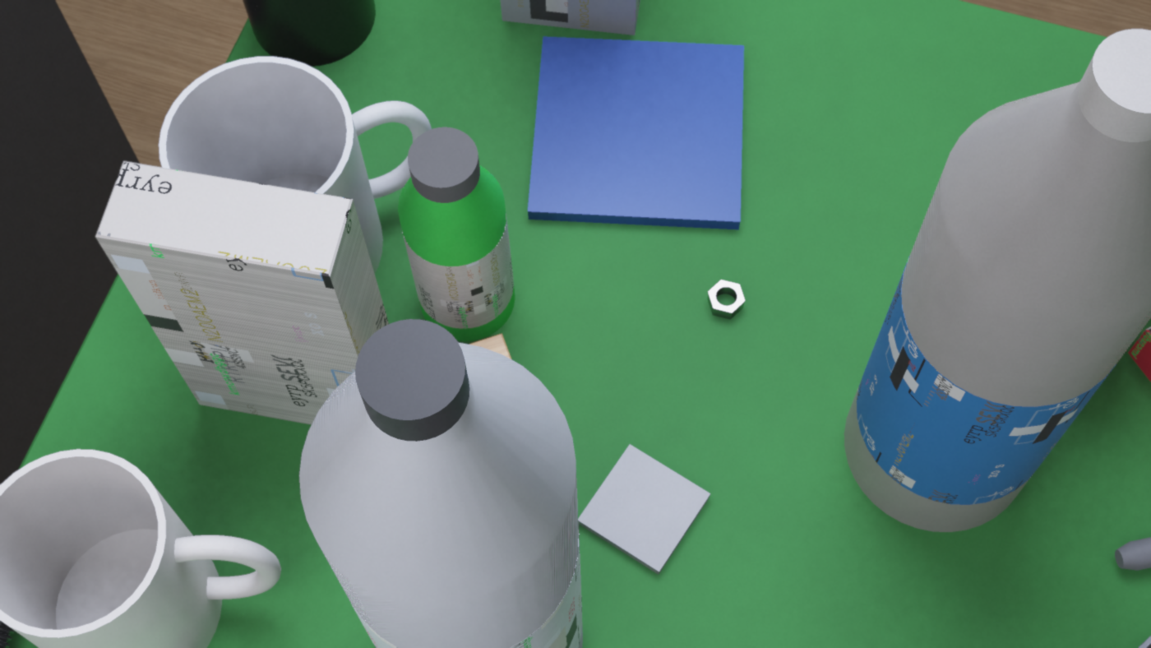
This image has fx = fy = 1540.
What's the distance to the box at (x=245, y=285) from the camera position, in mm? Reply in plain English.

Approximately 610 mm.

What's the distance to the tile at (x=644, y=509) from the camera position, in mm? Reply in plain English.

Approximately 720 mm.

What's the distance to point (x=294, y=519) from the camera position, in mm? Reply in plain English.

Approximately 725 mm.

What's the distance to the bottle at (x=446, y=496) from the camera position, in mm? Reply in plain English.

Approximately 445 mm.

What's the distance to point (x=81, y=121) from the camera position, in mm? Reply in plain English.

Approximately 1291 mm.

